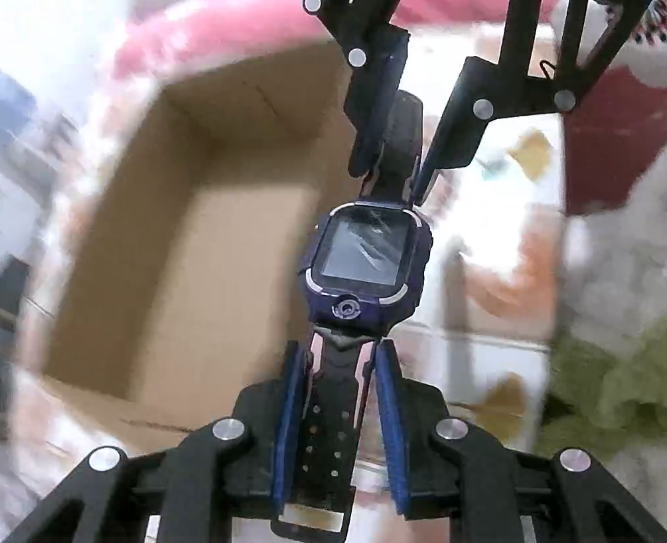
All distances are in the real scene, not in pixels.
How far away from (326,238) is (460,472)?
80mm

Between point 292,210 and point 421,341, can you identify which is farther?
point 292,210

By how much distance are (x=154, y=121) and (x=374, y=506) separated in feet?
1.337

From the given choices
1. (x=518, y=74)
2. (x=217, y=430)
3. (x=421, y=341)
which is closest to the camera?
(x=217, y=430)

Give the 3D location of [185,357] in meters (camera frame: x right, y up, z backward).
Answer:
(-0.135, -0.079, -0.349)

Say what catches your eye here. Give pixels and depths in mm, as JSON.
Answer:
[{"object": "dark blue smartwatch", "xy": [368, 256], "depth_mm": 121}, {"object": "open cardboard box", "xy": [206, 262], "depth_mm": 383}, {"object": "pink floral cloth", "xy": [644, 33], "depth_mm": 295}]

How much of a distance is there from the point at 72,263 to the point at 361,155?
0.308 m

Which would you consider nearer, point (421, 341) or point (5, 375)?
point (421, 341)

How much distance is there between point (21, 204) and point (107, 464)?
2022 mm

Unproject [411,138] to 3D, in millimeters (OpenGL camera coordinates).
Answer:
(27, 46, -135)

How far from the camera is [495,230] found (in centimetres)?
28.6

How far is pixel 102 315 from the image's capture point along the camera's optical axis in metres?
0.344

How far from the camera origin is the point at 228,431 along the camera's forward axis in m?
0.077

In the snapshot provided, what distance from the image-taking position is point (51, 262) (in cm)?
54.3

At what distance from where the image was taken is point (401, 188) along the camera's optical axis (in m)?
0.133

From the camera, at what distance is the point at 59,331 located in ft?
0.991

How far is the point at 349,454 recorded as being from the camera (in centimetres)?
9.9

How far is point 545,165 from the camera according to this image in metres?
0.287
